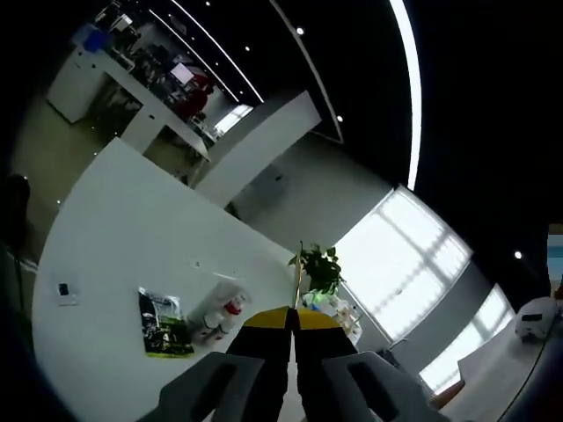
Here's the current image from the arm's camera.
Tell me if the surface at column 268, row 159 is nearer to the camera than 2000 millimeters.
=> no
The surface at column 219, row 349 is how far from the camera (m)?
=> 0.346 meters
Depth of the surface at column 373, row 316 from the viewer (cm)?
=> 206.2 centimeters
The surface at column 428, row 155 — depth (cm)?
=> 183.4 centimeters
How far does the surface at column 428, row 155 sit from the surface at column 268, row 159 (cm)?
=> 237.7 centimeters
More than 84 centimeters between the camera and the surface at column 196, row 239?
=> no
